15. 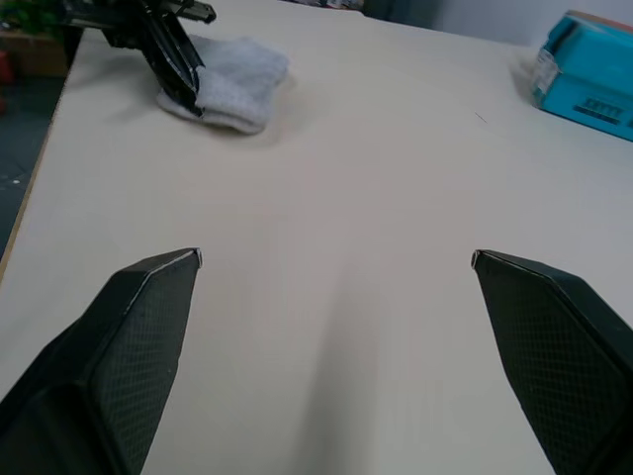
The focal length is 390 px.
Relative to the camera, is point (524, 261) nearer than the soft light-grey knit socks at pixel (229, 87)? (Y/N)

Y

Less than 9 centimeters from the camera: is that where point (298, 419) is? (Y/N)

N

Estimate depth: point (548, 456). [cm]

7.0

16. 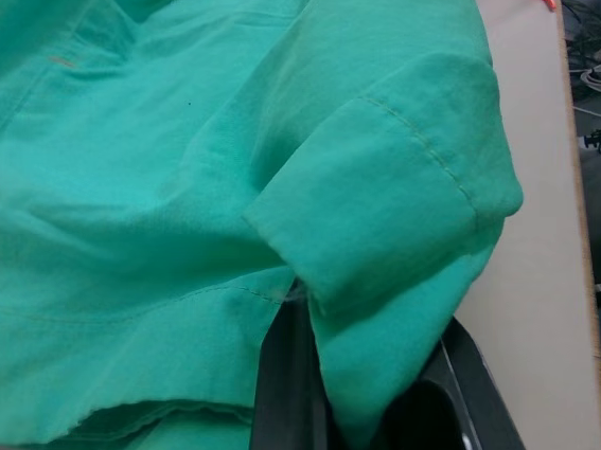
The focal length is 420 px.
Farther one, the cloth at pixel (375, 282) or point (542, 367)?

point (542, 367)

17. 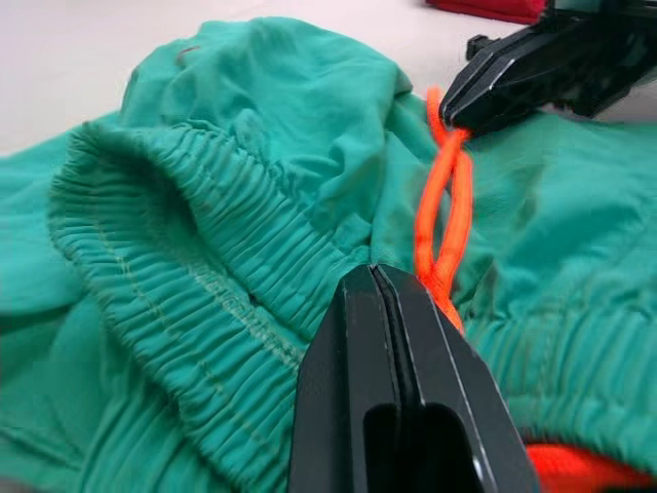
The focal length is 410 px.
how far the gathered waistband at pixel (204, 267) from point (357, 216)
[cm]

4.4

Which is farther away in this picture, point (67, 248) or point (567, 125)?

point (567, 125)

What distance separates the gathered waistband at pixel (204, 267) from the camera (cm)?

9.4

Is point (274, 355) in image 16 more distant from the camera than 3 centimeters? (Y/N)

Y

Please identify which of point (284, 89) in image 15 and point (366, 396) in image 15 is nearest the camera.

point (366, 396) in image 15

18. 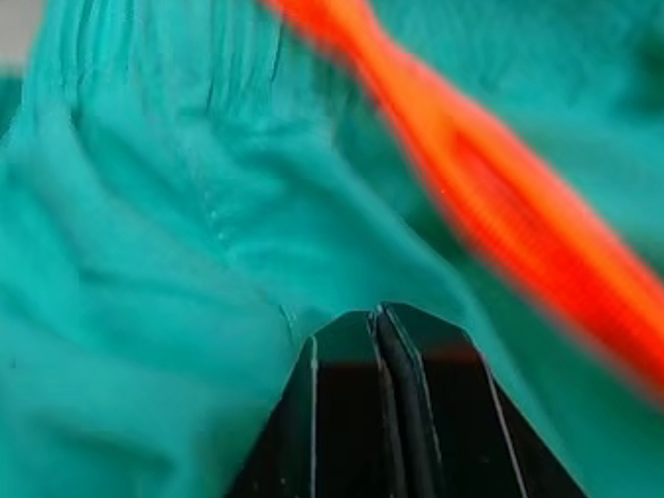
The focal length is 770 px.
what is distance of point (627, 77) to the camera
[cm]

11.4

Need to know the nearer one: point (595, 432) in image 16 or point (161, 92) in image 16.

point (595, 432) in image 16

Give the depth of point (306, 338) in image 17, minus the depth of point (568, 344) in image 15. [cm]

2.4

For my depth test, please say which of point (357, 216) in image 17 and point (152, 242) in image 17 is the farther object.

point (357, 216) in image 17

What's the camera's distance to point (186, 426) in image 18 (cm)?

8.0

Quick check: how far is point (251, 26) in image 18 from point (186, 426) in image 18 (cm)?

6.8

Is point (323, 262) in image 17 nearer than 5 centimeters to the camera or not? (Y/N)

N

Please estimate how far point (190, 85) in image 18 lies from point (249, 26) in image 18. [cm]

1.3

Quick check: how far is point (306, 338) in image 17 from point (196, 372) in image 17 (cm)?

2.4

